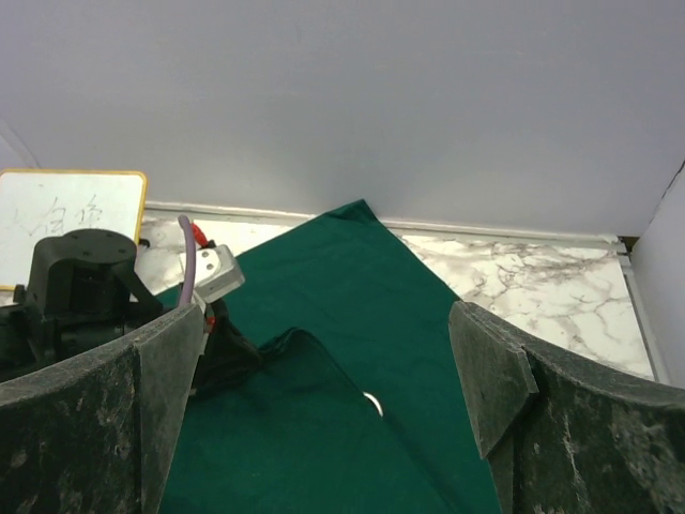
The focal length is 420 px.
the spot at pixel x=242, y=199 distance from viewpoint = 32 in.
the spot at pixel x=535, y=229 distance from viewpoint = 29 in.
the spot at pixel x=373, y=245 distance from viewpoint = 29 in.
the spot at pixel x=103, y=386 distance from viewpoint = 3 in.
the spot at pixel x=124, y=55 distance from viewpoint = 25 in.
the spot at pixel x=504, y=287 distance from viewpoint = 26 in.
